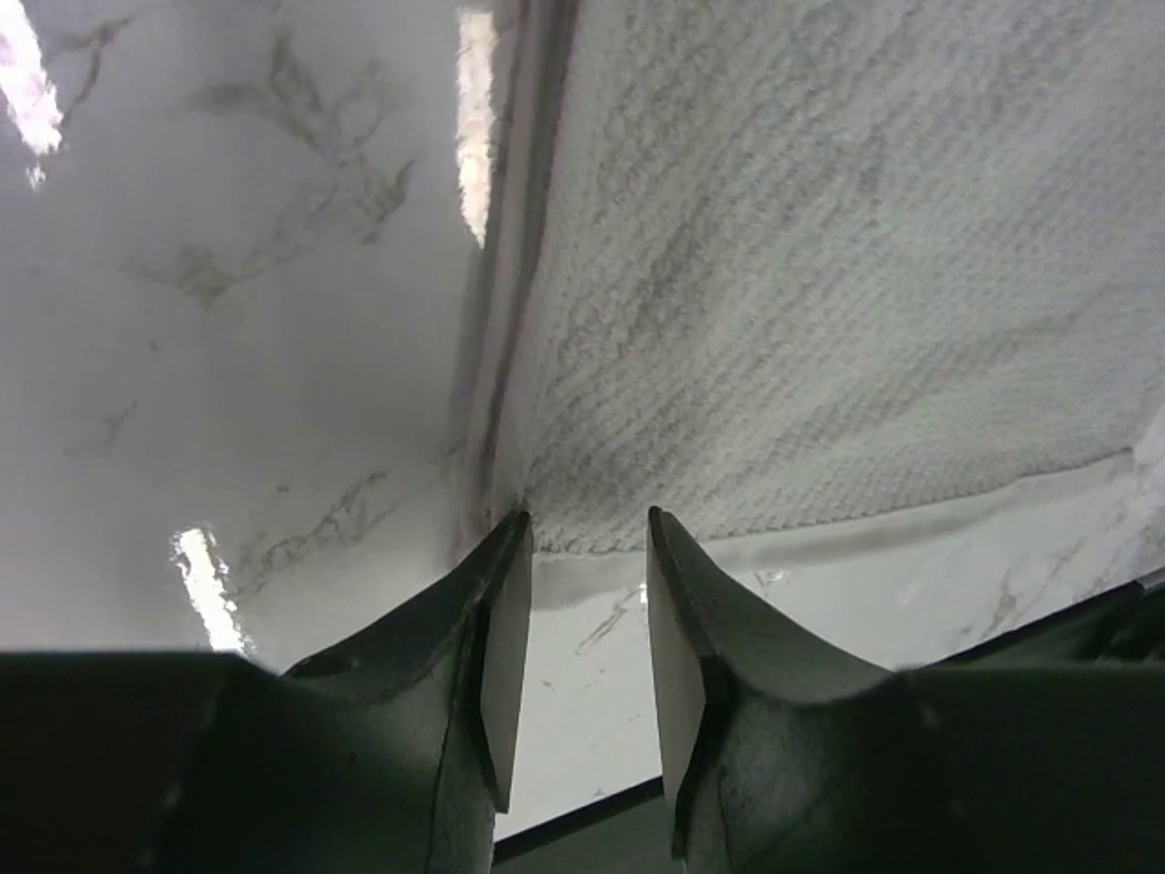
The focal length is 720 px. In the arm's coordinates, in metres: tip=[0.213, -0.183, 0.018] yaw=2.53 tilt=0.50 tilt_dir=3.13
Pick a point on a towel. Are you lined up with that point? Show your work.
Towel: pixel (843, 277)
Where the gripper would land: (562, 495)
Offset right in the image: about 0.068 m
Offset up in the image: about 0.039 m
Image right, in the arm's axes = (cos(yaw), sin(yaw)) = (cos(2.53), sin(2.53)) = (-0.819, 0.574)
Image up, in the arm's axes = (-sin(yaw), cos(yaw)) = (-0.574, -0.819)
Move = offset right * image right + offset up * image up = 0.068 * (-0.819, 0.574) + 0.039 * (-0.574, -0.819) = (-0.078, 0.007) m
Target = tip + move = (0.213, -0.183) + (-0.078, 0.007) = (0.135, -0.176) m
Length of the move = sqrt((-0.078)^2 + 0.007^2) = 0.078 m
Lined up (within 0.02 m)? 0.078 >= 0.02, so no
